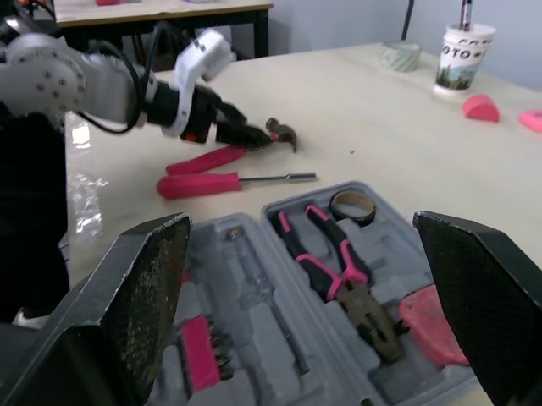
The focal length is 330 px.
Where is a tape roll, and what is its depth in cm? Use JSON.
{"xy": [400, 55], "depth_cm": 65.9}
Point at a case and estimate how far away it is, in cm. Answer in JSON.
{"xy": [298, 354], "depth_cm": 21.1}
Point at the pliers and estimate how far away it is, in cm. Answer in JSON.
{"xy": [347, 288], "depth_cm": 25.0}
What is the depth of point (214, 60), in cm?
33.9
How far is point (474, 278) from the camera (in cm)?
7.2
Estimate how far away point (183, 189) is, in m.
0.351
